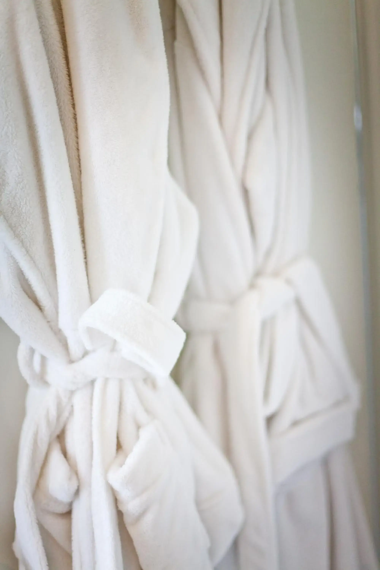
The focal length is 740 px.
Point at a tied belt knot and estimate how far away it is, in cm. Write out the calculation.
Position in the image: (111, 345)
Edges: (21, 372), (179, 326)
Size in pixels = √((179 − 21)² + (372 − 326)²) = 165 px
Physical size ≈ 22.0 cm
Depth = focal length × physical size / size in pixels = 740 × 22.0 / 165 = 98.7 cm
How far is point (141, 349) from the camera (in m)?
0.953
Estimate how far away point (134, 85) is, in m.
0.990
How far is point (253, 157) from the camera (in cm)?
108.5
